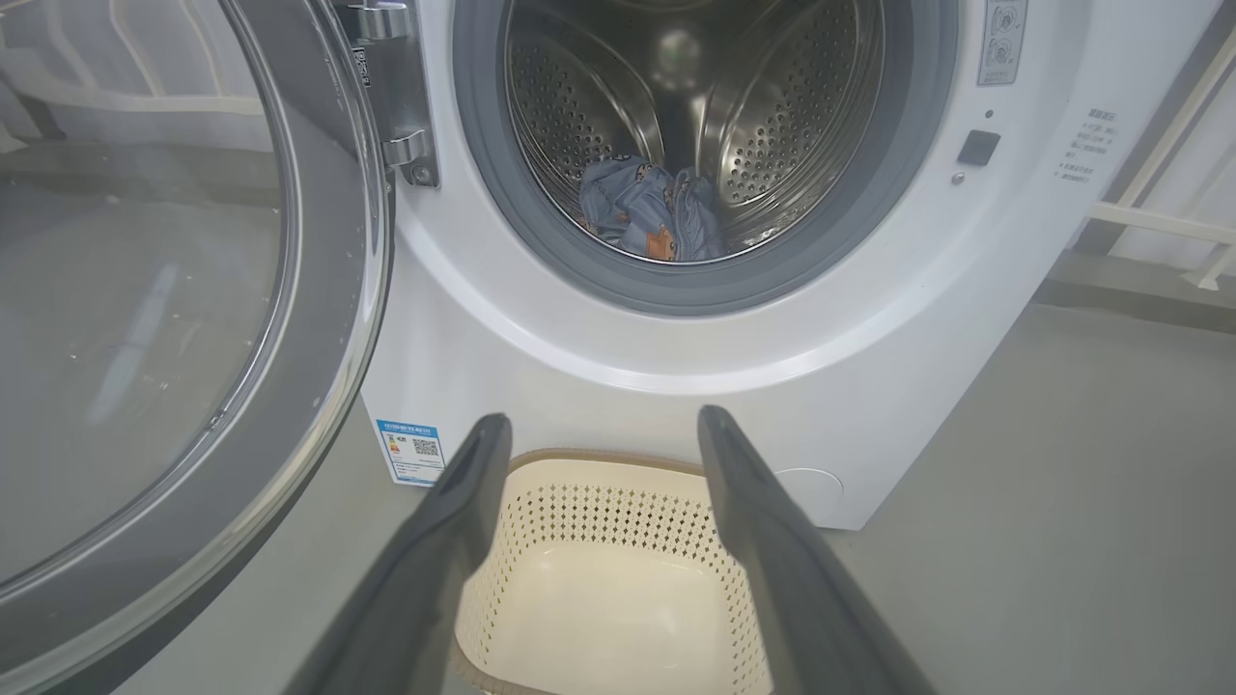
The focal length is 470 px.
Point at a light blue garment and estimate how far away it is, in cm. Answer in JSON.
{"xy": [645, 206], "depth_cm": 50.7}
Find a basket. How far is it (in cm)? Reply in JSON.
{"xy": [606, 611], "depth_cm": 48.0}
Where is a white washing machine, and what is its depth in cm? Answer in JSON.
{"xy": [873, 122], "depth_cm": 32.5}
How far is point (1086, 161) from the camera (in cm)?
29.1
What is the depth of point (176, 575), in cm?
14.6
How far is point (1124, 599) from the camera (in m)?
0.518
